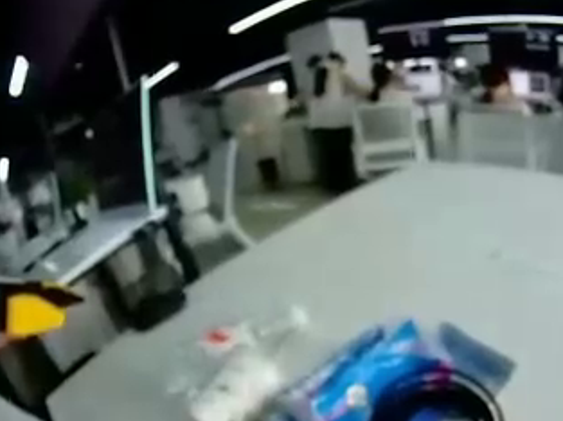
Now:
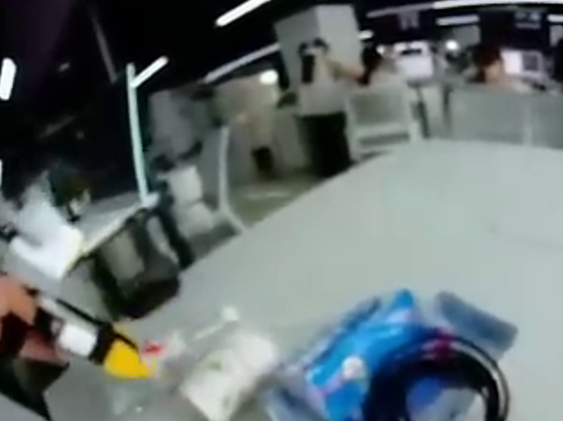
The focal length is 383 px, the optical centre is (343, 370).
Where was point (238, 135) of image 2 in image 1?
[245, 147]
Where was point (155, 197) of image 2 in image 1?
[164, 210]
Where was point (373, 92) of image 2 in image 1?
[381, 108]
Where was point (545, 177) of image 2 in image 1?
[549, 204]
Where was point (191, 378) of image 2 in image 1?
[198, 398]
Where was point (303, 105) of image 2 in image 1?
[312, 118]
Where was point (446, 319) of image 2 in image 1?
[447, 351]
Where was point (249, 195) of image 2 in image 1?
[254, 205]
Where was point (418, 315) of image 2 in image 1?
[420, 346]
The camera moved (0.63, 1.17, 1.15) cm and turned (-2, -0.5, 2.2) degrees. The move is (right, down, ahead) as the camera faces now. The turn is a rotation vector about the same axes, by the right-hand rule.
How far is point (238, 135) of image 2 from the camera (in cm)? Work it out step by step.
In image 1: (245, 147)
Lens distortion: too large to triangulate
Estimated depth ≈ 366.5 cm
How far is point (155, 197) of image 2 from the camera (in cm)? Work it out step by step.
In image 1: (164, 210)
Lens distortion: too large to triangulate
Estimated depth ≈ 52.9 cm
